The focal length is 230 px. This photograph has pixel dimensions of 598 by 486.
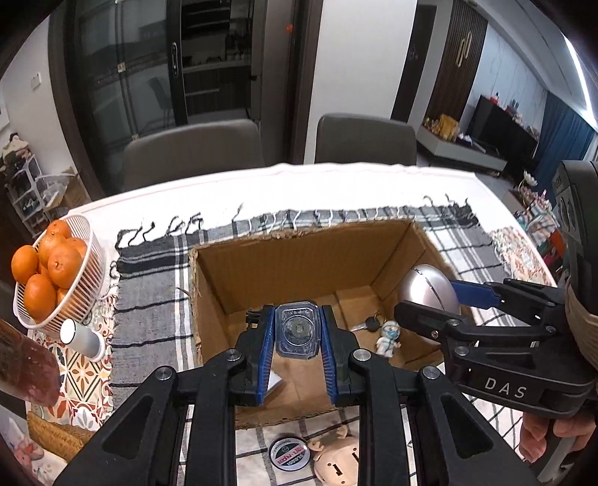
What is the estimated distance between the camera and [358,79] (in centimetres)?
104.9

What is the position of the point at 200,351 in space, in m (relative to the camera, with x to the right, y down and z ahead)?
(-0.064, 0.064, 0.134)

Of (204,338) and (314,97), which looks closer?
(204,338)

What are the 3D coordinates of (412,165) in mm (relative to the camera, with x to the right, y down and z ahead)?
(398, -305, 678)

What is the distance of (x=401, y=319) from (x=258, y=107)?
160.2 centimetres

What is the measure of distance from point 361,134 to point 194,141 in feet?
1.52

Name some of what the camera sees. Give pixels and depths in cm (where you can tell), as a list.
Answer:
- round tin [287,454]
- open cardboard box [283,258]: 22.5 cm
- small white figurine [389,336]: 27.6 cm
- white cylinder [82,338]
- black underside [297,330]: 10.5 cm

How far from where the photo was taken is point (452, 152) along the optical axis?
6.725 feet

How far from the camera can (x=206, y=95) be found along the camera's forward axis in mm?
2322

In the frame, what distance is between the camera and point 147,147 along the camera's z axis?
430 mm

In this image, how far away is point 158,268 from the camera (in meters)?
0.34

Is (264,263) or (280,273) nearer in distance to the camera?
(264,263)

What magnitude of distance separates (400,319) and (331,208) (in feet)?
1.16

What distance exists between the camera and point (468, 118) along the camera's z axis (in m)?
2.02

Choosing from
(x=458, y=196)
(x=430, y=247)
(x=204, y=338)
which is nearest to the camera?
(x=204, y=338)

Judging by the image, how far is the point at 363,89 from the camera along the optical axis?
1106 millimetres

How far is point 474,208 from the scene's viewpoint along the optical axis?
21.36 inches

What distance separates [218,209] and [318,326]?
0.39 meters
